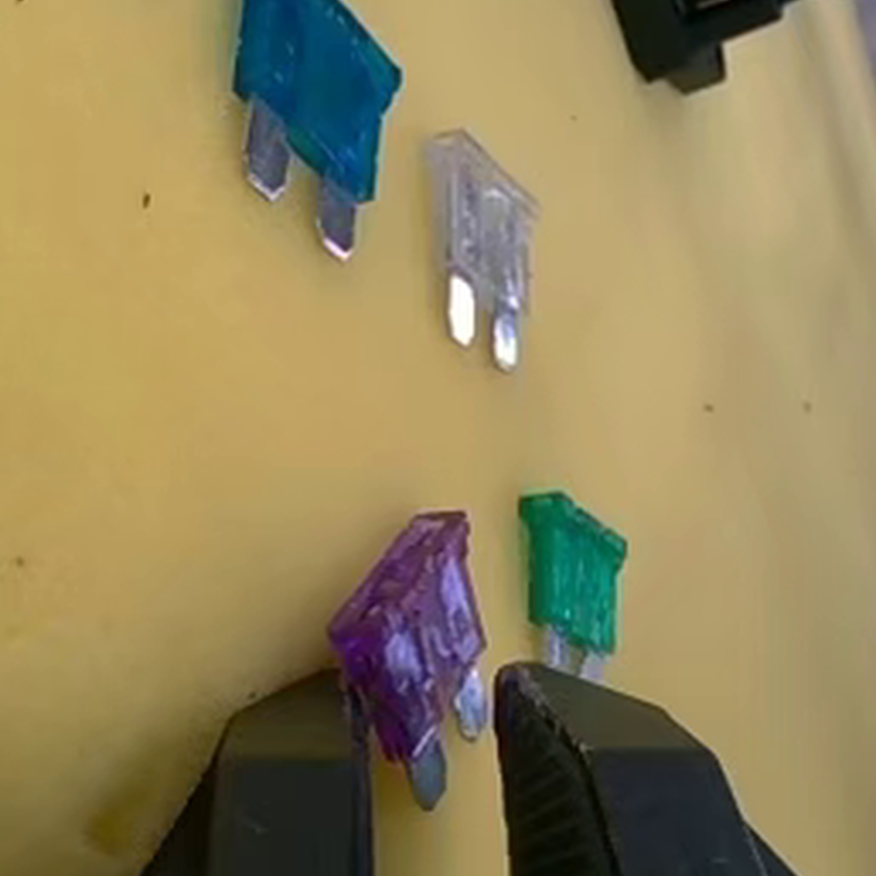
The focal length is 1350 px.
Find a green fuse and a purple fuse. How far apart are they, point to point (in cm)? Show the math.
Green fuse: at (581, 557), depth ≈ 13.9 cm
Purple fuse: at (407, 635), depth ≈ 10.1 cm
Difference across the image ≈ 2.2 cm
Depth difference = 13.9 − 10.1 = 3.8 cm
Straight-line distance = √(difference across the image² + depth difference²) = √(2.2² + 3.8²) = 4.4 cm
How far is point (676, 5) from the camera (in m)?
0.201
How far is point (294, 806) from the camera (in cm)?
7.5
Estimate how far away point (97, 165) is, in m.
0.085
